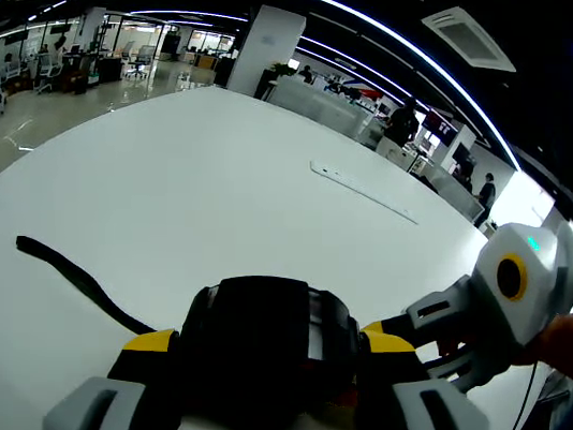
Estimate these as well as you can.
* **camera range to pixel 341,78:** 5.21 m
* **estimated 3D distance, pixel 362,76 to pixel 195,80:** 4.20 m
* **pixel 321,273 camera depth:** 0.22 m
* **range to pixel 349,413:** 0.11 m
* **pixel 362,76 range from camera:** 5.07 m
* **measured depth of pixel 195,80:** 4.10 m
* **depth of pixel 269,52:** 4.00 m
